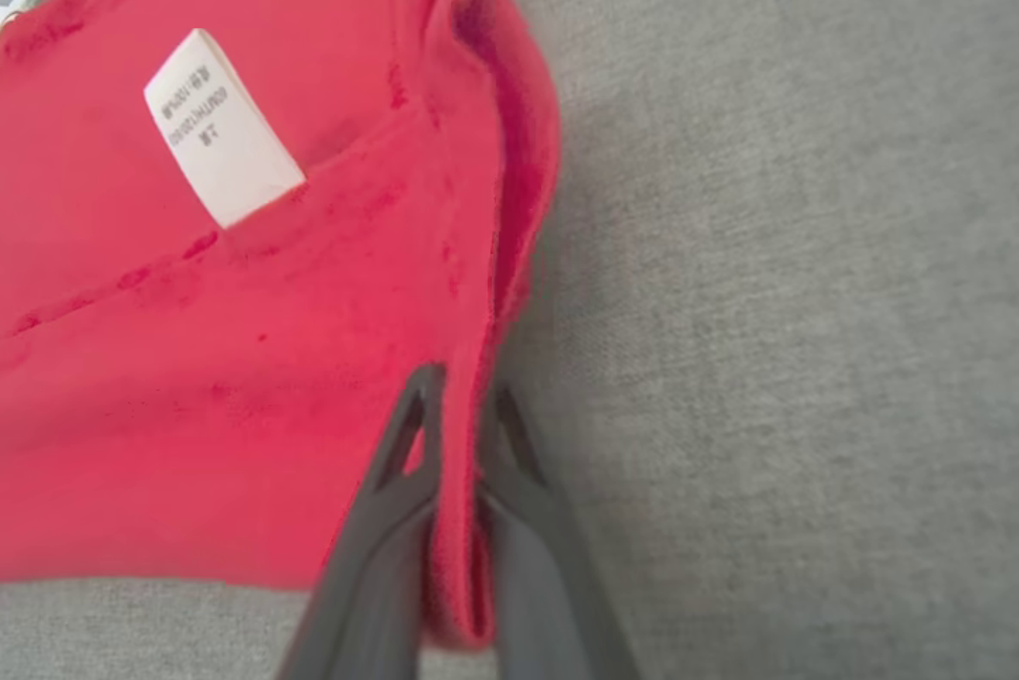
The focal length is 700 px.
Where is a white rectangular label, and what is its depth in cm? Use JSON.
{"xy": [234, 161], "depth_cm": 13.5}
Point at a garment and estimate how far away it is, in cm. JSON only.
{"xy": [121, 429], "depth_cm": 15.7}
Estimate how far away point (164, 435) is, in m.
0.148
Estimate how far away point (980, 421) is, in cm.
7.7
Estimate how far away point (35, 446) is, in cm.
17.5
